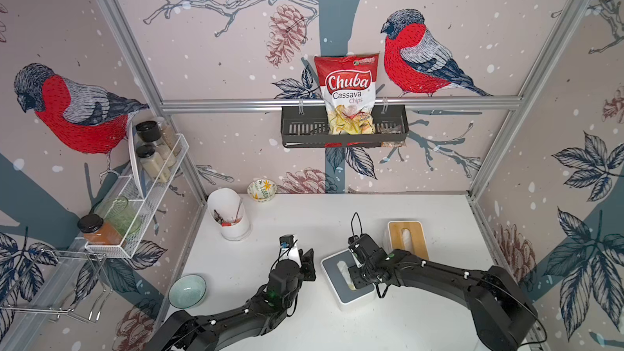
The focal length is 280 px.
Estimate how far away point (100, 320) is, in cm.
62.2
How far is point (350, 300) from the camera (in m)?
0.853
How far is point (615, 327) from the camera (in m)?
0.674
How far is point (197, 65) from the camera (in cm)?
89.2
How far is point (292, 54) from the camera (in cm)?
85.9
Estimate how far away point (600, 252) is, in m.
0.709
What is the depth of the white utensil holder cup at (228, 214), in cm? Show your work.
Endpoints: (220, 187), (236, 240)
True span ≈ 20.2 cm
Span in the image = √((236 − 220)² + (240 − 187)²) = 55 px
Depth = focal length × true span ÷ span in the image = 280 × 20.2 ÷ 55 = 102.8 cm
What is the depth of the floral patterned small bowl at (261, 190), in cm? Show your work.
Endpoints: (246, 190), (276, 190)
True span ≈ 12.5 cm
Span in the image = 276 − 246 = 30 px
Depth = focal length × true span ÷ span in the image = 280 × 12.5 ÷ 30 = 116.7 cm
